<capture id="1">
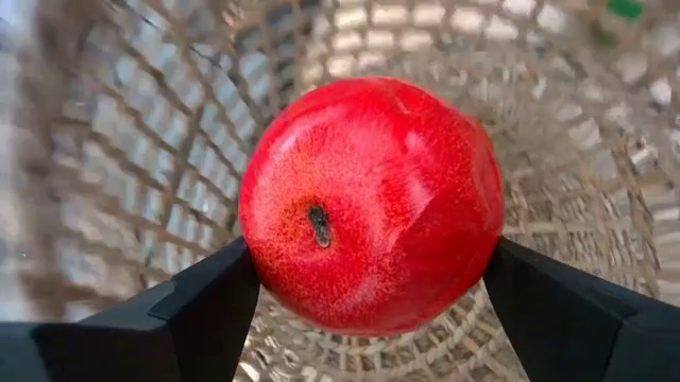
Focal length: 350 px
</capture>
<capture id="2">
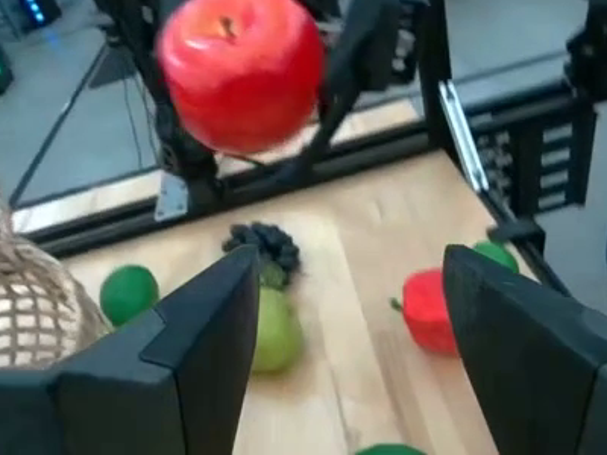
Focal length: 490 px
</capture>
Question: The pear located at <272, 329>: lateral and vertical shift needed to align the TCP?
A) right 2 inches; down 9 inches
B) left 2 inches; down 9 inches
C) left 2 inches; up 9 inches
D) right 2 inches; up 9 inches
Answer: B

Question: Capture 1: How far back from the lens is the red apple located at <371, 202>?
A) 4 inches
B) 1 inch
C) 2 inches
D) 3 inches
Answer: D

